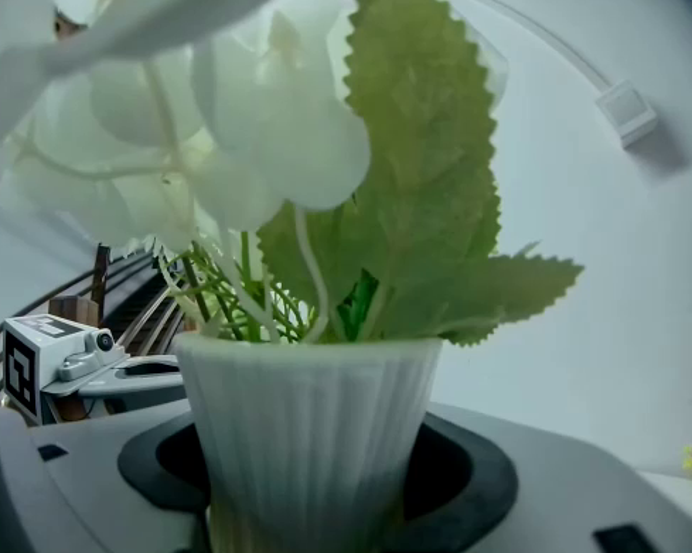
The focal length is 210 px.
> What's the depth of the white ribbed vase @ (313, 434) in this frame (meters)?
0.040
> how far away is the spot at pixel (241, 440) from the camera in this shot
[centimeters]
3.7
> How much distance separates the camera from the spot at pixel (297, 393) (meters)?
0.040
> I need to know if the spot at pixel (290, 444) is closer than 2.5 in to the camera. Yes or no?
yes
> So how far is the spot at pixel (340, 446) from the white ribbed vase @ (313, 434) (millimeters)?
7
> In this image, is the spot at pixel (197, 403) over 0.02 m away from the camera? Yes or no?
yes
